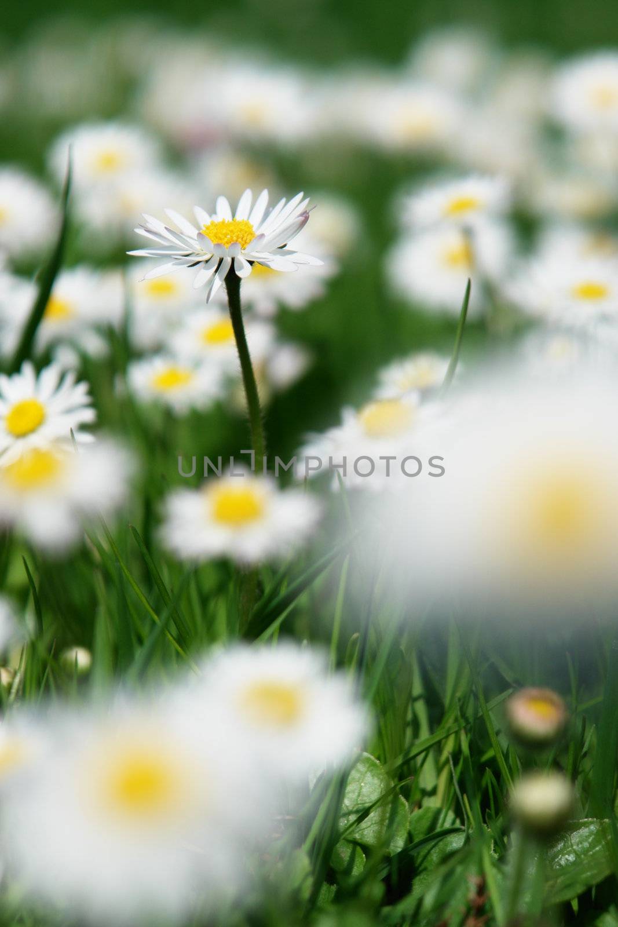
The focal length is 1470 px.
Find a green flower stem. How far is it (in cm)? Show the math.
Location: (245, 369)
Opposite edges: (231, 267), (260, 471)
Apparent size = sqrt((260 - 231)^2 + (471 - 267)^2) = 206 px
True size: about 2.8 cm
Depth = focal length * true size / apparent size = 1470 * 2.8 / 206 = 20.0 cm
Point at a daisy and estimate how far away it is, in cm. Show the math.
Location: (229, 240)
Opposite edges: (131, 253), (305, 223)
Apparent size = sqrt((305 - 131)^2 + (253 - 223)^2) = 177 px
True size: about 2.3 cm
Depth = focal length * true size / apparent size = 1470 * 2.3 / 177 = 19.1 cm
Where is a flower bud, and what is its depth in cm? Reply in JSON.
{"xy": [542, 802], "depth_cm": 14.4}
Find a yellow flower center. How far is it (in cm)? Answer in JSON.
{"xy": [143, 783], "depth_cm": 13.7}
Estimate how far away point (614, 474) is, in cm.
18.2
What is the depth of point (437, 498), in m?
0.193
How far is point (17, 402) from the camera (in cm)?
22.3
